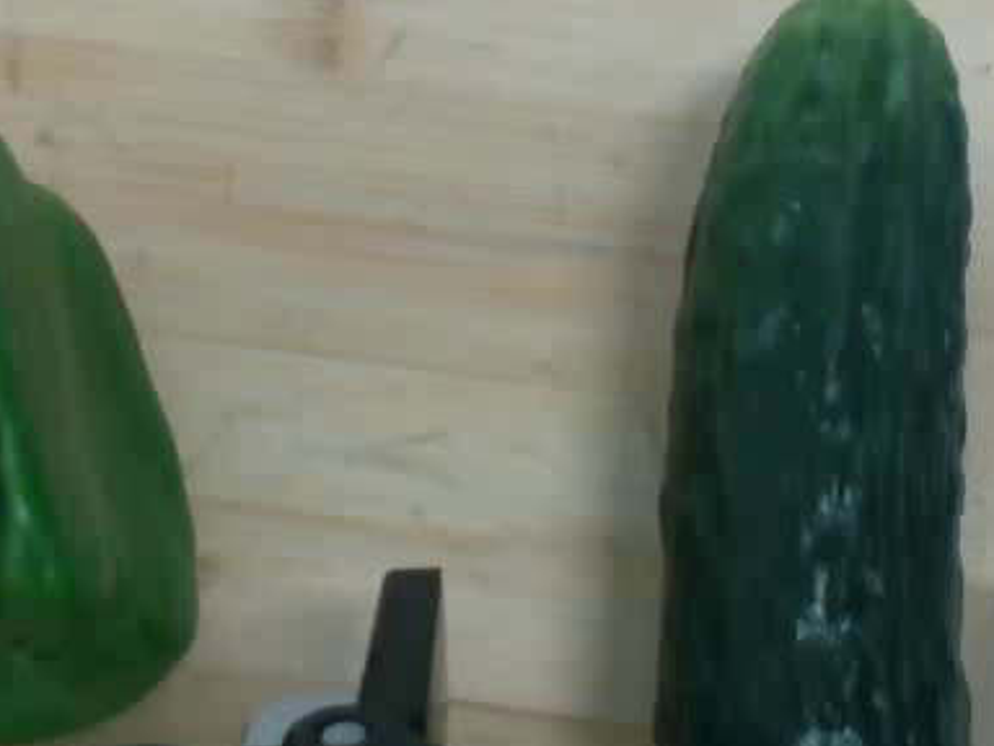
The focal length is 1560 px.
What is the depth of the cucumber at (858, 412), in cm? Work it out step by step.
Real span ≈ 3.8 cm
Edge pixels: (670, 413), (965, 412)
Apparent span = sqrt((965 - 670)^2 + (413 - 412)^2) = 295 px
Depth = focal length * real span / apparent span = 1560 * 3.8 / 295 = 20.1 cm
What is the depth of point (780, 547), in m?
0.188
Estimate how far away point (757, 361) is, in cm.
19.5
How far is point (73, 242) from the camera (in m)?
0.214
